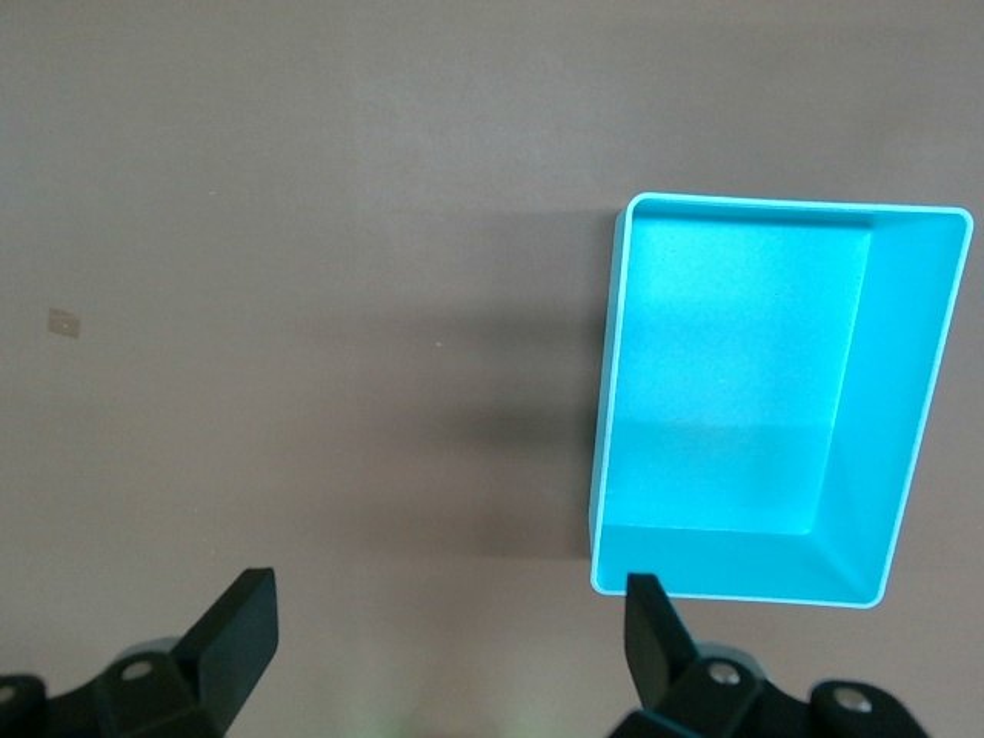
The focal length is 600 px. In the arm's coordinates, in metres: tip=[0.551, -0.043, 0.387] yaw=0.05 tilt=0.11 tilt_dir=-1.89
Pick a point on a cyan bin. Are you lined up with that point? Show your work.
Cyan bin: pixel (907, 431)
Going straight down, the gripper lands at: (496, 343)
Offset right in the picture ~ 0.318 m
Offset up in the picture ~ -0.054 m
Picture right, in the arm's axes = (cos(yaw), sin(yaw)) = (cos(0.05), sin(0.05)) = (0.999, 0.050)
Picture up, in the arm's axes = (-sin(yaw), cos(yaw)) = (-0.050, 0.999)
Move = offset right * picture right + offset up * picture up = 0.318 * (0.999, 0.050) + (-0.054) * (-0.050, 0.999) = (0.320, -0.038) m
Goal = tip + move = (0.551, -0.043) + (0.320, -0.038) = (0.871, -0.081) m
Length of the move = sqrt(0.320**2 + (-0.038)**2) = 0.322 m
Lined up (within 0.02 m)? 0.322 >= 0.02, so no
